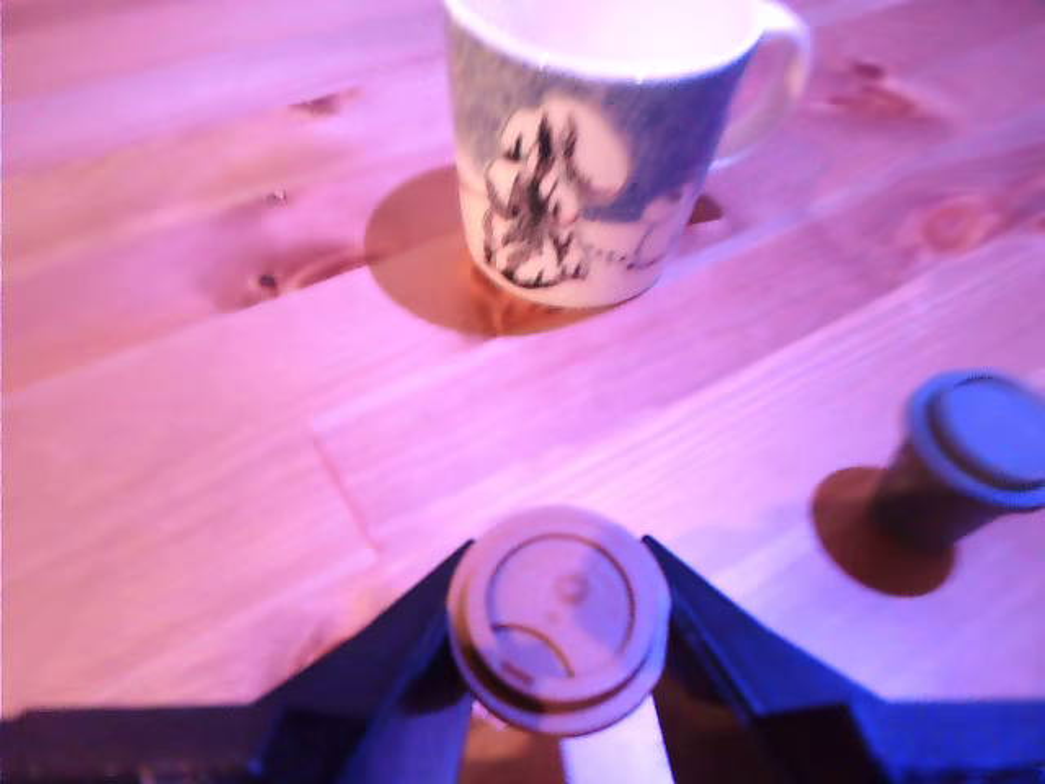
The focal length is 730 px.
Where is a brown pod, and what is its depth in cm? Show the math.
Position in the image: (559, 616)
Edge pixels: (446, 603), (667, 640)
Size in pixels = sqrt((667 - 446)^2 + (640 - 603)^2) = 224 px
Actual size ≈ 2.9 cm
Distance from the camera = focal length * actual size / size in pixels = 730 * 2.9 / 224 = 9.5 cm
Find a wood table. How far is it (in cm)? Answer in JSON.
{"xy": [180, 459], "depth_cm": 19.1}
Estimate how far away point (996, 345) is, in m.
0.236
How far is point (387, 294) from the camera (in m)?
0.231
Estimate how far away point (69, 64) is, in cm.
29.1
